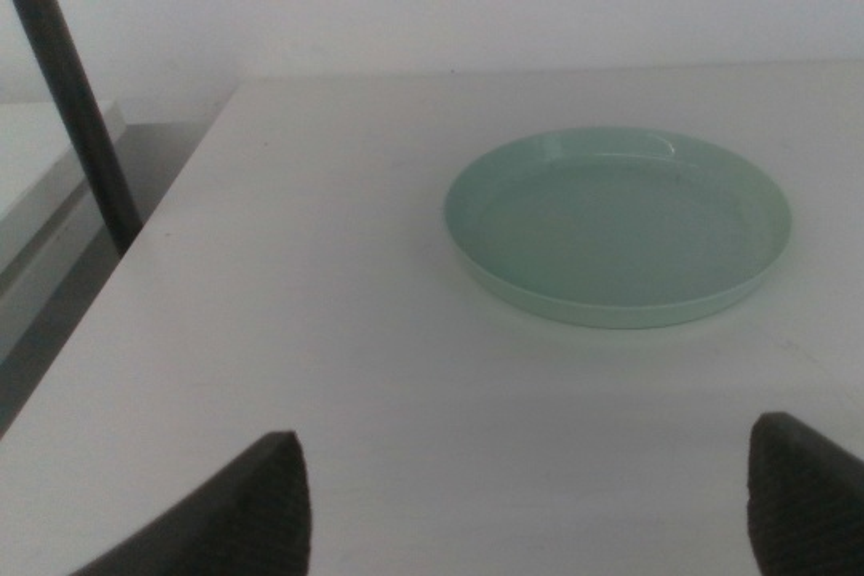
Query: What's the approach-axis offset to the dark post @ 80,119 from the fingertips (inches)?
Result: 11.3 inches
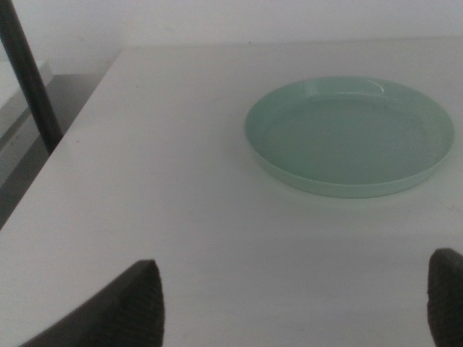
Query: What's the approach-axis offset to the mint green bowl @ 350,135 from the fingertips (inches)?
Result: 11.8 inches
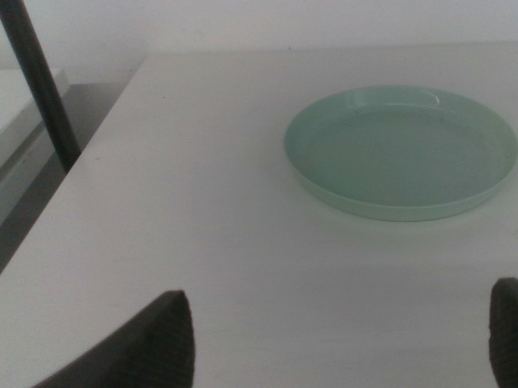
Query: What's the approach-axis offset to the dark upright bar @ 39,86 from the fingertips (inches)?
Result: 11.3 inches
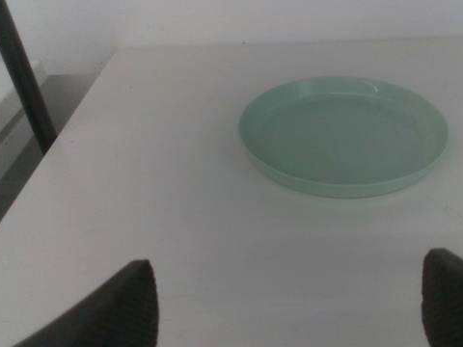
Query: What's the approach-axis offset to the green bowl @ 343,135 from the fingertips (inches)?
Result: 11.8 inches
